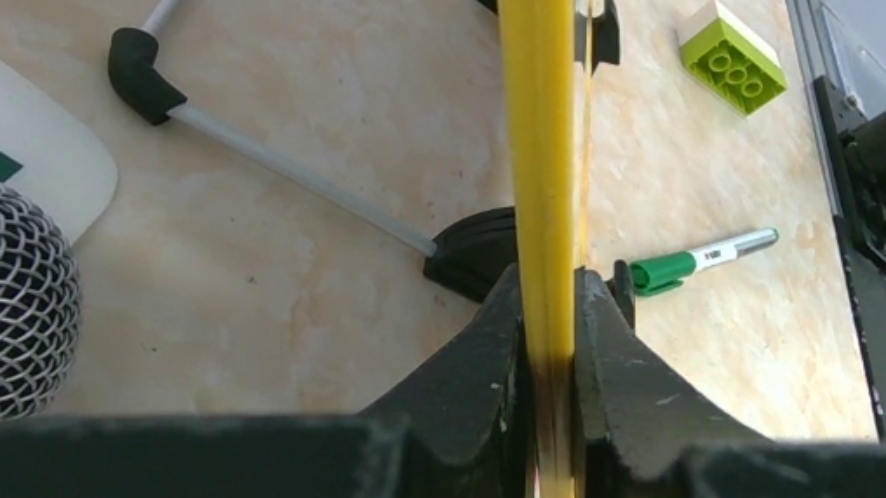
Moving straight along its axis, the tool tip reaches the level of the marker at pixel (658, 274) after 0.09 m.
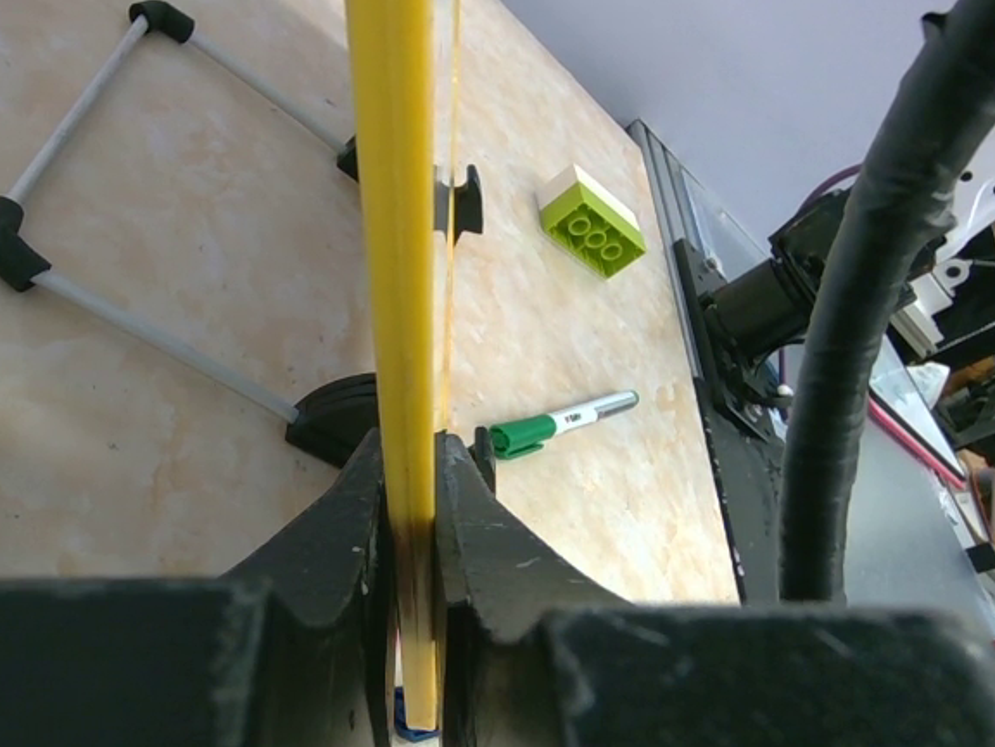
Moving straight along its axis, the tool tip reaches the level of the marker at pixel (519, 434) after 0.09 m.
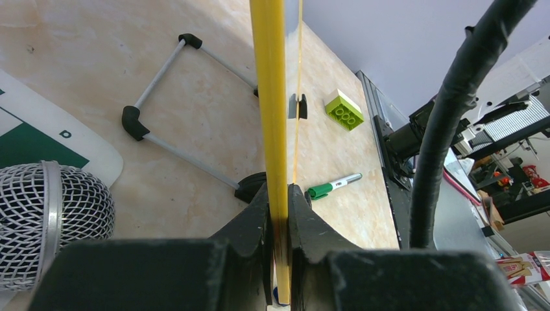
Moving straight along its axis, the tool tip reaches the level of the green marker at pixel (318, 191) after 0.09 m.
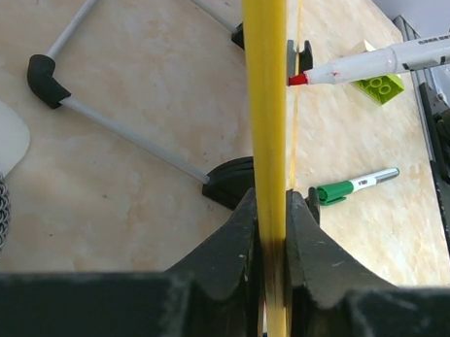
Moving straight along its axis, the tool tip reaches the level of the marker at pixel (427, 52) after 0.03 m.
